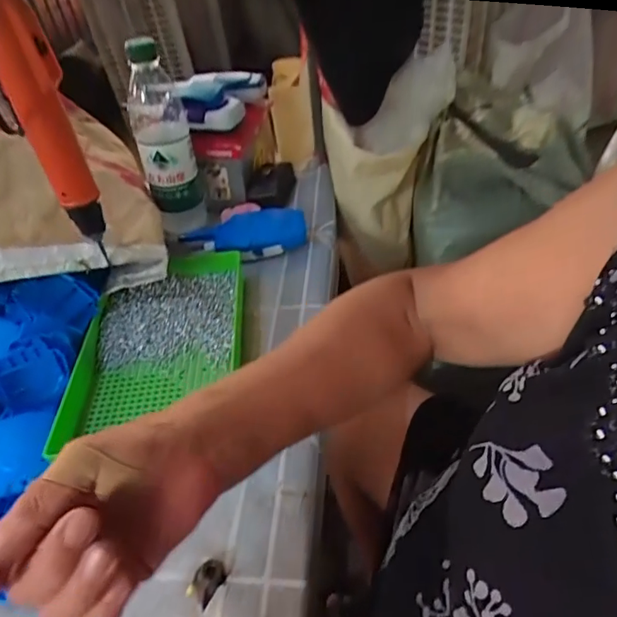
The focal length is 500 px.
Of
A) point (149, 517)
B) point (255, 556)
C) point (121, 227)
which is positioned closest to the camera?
point (149, 517)

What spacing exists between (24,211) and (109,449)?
0.328 metres

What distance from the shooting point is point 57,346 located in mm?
438

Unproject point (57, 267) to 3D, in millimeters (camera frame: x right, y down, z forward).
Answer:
(-223, -37, 448)

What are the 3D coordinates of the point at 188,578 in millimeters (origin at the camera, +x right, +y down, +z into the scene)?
(-81, 181, 339)

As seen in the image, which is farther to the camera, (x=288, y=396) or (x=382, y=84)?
(x=382, y=84)

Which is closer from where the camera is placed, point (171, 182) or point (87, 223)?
point (87, 223)

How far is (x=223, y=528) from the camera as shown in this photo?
14.13 inches

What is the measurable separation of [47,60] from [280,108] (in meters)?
0.317

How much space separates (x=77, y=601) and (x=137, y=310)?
31.9 centimetres

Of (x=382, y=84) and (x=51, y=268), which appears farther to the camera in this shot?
(x=382, y=84)

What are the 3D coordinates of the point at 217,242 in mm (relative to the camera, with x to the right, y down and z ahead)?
(-104, -76, 579)

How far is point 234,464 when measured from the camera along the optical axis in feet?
0.921

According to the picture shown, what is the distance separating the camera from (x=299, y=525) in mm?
363

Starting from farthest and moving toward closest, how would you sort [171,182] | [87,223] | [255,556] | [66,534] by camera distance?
[171,182] → [87,223] → [255,556] → [66,534]

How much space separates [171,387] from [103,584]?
24.2cm

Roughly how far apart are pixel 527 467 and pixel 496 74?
103.4 centimetres

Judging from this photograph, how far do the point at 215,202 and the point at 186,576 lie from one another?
1.424 ft

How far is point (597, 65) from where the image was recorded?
3.880 feet

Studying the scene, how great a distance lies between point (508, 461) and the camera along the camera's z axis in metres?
0.234

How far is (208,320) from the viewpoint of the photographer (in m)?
0.491

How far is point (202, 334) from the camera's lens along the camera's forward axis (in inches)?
19.05

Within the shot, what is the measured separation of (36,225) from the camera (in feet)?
1.535
